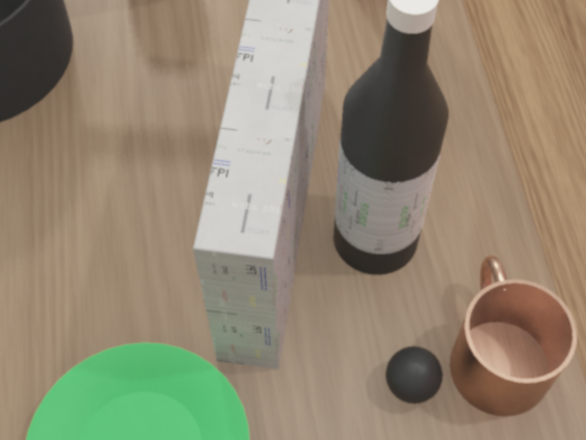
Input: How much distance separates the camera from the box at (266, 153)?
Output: I'd say 621 mm.
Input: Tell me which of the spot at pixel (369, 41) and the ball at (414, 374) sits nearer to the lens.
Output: The ball at (414, 374) is closer.
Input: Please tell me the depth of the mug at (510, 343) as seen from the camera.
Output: About 758 mm.
